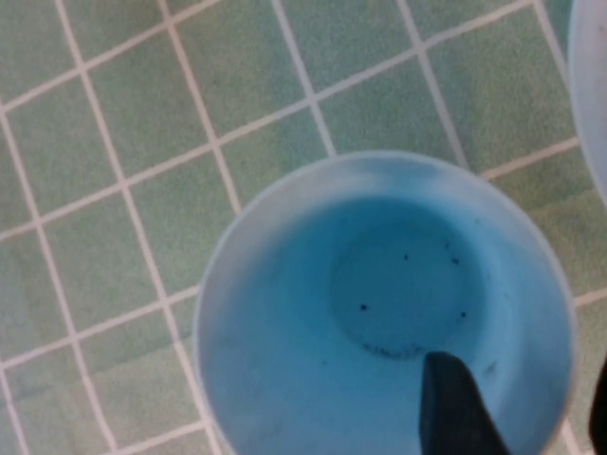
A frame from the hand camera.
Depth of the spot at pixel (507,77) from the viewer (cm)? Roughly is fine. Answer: 19
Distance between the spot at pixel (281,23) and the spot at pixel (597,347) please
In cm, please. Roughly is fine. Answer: 15
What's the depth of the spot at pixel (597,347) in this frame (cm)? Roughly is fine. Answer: 19
